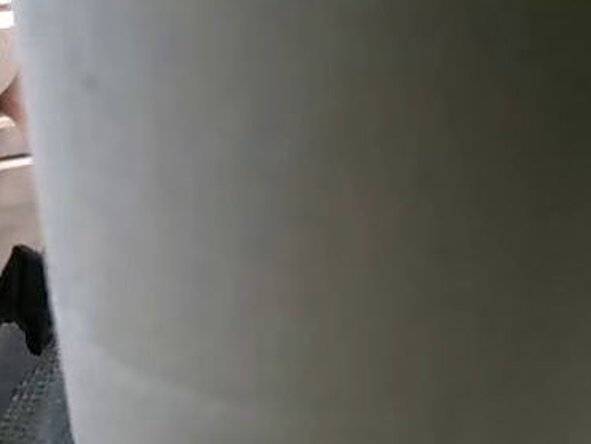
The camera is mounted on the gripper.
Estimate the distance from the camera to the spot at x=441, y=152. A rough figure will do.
Roughly 2 inches.
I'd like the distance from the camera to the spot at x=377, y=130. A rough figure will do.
Looks like 2 inches.
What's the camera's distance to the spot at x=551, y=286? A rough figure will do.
The spot at x=551, y=286 sits about 2 inches away.
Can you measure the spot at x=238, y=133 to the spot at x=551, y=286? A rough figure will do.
roughly 1 inch
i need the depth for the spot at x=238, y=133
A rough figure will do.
Close to 2 inches.
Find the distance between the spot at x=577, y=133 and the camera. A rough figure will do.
Maybe 2 inches.
